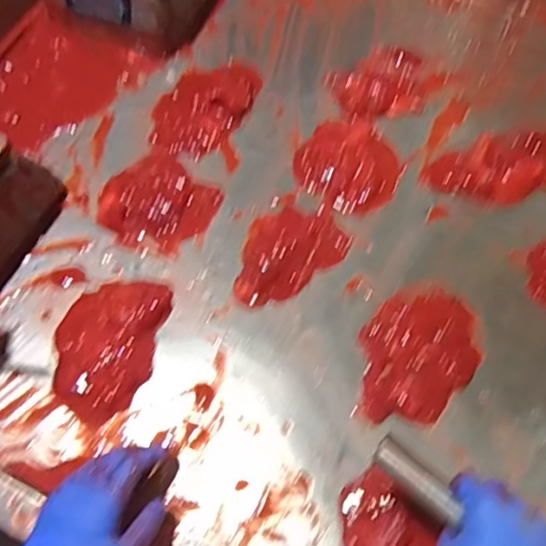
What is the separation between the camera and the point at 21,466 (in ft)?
1.968

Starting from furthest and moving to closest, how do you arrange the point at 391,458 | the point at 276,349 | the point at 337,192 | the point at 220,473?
the point at 337,192 → the point at 276,349 → the point at 220,473 → the point at 391,458

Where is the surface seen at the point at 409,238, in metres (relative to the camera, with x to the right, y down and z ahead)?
(0.169, -0.043, 0.706)

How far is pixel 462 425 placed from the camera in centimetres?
59.9

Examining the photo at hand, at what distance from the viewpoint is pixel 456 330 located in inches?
25.31

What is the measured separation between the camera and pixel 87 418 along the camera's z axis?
2.001 ft

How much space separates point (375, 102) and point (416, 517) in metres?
0.537

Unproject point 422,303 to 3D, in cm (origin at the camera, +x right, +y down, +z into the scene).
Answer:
(17.2, 3.5, 65.8)

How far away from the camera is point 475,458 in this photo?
1.913 ft

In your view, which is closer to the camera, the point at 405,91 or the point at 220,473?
the point at 220,473

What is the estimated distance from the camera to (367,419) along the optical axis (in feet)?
1.971

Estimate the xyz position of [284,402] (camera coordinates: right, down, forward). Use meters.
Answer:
(0.012, 0.139, 0.615)

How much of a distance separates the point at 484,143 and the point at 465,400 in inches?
14.15

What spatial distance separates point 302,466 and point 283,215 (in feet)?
1.011

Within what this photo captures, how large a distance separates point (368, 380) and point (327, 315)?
0.091 m

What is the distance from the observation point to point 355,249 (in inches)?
27.56

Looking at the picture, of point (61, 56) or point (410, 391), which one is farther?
point (61, 56)

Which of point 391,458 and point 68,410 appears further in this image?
point 68,410

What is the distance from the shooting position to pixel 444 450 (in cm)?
58.6

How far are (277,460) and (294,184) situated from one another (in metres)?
0.354

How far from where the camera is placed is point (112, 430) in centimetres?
60.3

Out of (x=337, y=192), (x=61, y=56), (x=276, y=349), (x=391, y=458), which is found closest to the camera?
(x=391, y=458)

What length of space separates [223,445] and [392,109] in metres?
0.507
